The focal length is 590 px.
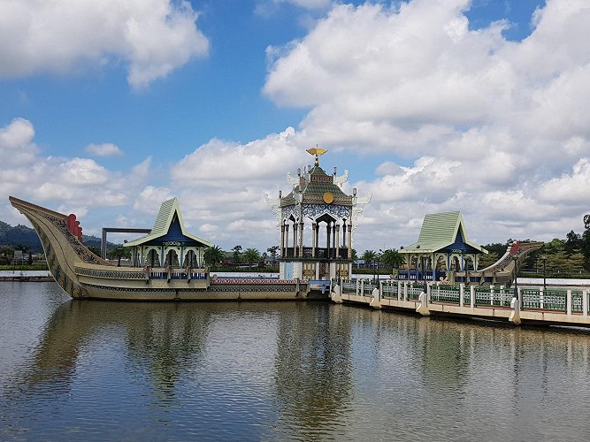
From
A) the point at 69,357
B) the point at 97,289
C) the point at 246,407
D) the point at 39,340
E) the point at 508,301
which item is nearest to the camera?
the point at 246,407

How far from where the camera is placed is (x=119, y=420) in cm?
1483

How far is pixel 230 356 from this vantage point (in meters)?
23.4

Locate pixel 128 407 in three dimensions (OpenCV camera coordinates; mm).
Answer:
(-4547, 5092, 16005)

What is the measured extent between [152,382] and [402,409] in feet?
26.6

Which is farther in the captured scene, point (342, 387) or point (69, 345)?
point (69, 345)

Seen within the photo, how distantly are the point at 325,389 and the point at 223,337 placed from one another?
11372 mm

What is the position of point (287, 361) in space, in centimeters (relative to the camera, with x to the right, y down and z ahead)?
(-27, 543, 2267)

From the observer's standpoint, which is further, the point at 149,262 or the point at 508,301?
the point at 149,262

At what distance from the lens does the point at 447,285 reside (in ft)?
125

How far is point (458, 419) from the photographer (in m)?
15.0

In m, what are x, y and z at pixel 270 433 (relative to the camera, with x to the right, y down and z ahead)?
(-0.59, 5.07, 13.96)

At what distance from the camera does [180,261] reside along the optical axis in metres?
49.8

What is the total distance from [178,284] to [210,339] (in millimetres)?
21294

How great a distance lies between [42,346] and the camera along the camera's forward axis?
25349 millimetres

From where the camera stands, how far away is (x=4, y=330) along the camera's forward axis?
100 feet

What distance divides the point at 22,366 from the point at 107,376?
3.68m

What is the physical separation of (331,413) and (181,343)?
12.6 meters

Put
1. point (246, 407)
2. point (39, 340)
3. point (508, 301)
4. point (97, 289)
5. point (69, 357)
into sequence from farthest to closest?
point (97, 289) → point (508, 301) → point (39, 340) → point (69, 357) → point (246, 407)

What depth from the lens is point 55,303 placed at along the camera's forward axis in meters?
46.9

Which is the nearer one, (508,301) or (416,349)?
(416,349)

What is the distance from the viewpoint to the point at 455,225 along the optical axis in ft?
159

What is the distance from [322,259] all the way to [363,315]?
1569cm
